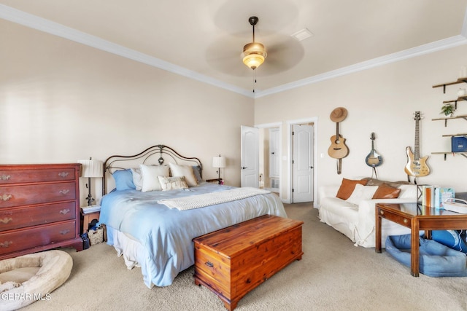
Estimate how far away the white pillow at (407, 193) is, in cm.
303.7
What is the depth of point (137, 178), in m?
3.24
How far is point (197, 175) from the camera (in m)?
4.17
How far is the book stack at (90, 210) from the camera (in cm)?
288.3
